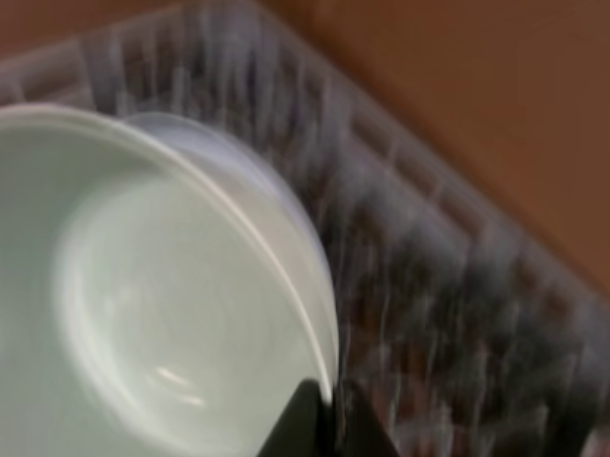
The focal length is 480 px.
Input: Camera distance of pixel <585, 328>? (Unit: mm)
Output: 385 millimetres
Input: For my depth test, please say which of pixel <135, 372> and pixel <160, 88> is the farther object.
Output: pixel <160, 88>
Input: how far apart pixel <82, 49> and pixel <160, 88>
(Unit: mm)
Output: 81 millimetres
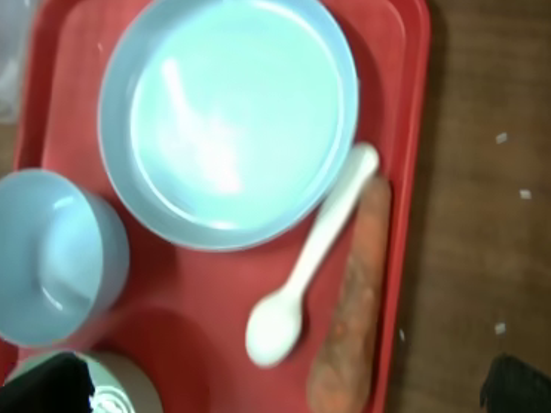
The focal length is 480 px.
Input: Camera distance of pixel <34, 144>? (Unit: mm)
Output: 383 millimetres
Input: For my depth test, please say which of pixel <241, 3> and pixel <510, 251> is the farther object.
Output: pixel <241, 3>
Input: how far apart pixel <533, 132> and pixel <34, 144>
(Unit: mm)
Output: 357 millimetres
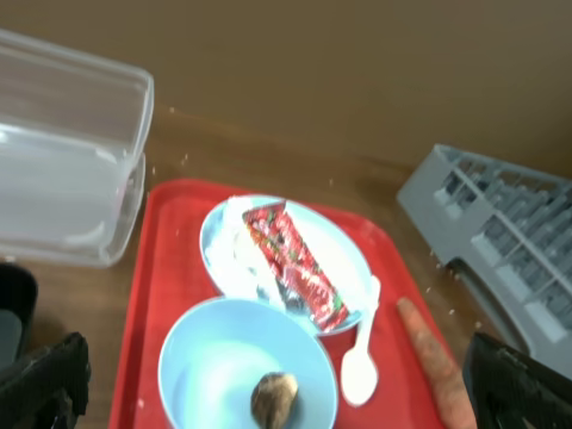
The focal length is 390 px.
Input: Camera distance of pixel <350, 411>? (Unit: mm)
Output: 307 millimetres
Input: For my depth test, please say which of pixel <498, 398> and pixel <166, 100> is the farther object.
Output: pixel <166, 100>
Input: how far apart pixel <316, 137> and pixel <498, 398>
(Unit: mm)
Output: 607 millimetres
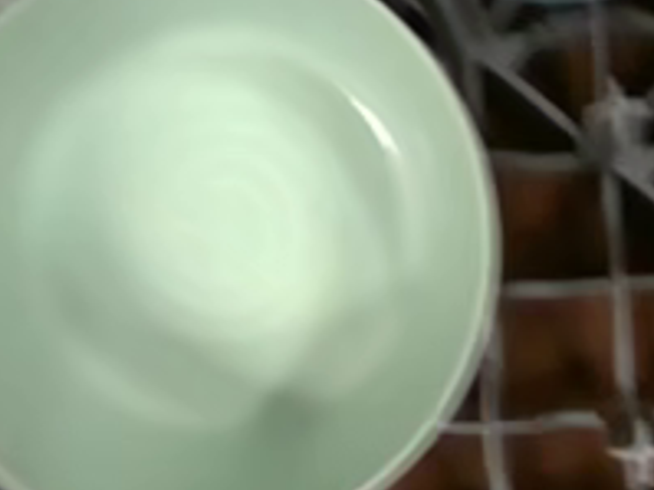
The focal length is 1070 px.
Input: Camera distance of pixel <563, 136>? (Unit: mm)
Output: 318 millimetres
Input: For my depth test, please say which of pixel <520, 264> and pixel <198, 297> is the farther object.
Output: pixel <520, 264>
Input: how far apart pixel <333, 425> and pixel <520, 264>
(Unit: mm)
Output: 128 millimetres
